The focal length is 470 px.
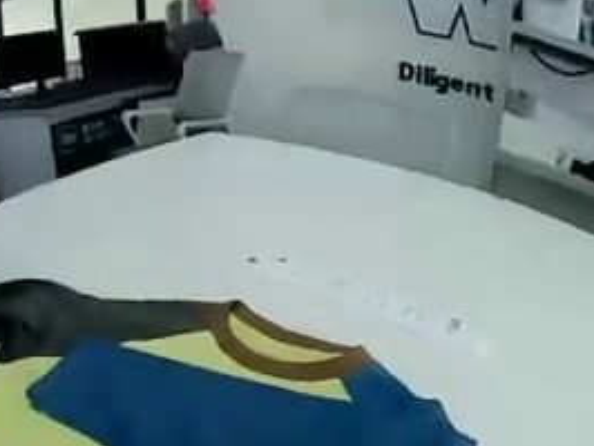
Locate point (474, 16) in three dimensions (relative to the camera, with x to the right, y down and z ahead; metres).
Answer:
(1.000, -1.162, 2.265)

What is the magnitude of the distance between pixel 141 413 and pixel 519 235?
0.684m

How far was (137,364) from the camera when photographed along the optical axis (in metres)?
0.334

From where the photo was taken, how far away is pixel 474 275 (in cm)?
56.9

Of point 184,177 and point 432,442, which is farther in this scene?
point 184,177

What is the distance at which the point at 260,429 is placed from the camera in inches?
11.37

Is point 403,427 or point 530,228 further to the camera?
point 530,228

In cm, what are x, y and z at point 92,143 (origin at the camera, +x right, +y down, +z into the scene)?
(-98.8, -44.4, 221.4)

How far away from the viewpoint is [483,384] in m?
0.370

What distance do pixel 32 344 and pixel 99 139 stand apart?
6.993ft

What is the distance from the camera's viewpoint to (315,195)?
0.775 m

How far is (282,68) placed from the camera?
267.1cm

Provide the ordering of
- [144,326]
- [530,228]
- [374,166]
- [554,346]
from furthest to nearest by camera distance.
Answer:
[374,166] → [530,228] → [554,346] → [144,326]

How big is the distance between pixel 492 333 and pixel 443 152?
2.458ft

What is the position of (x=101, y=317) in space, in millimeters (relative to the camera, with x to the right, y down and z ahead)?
(-173, 81, 387)

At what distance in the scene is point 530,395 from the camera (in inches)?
14.34

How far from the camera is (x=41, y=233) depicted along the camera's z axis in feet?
1.874

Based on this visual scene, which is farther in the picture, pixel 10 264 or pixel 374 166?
pixel 374 166

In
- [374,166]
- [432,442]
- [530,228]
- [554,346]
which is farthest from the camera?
[374,166]

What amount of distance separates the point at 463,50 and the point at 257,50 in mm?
1147

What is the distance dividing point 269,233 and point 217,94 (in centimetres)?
178.2

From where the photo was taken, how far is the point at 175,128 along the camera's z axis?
236.5cm

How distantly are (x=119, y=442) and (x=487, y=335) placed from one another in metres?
0.362
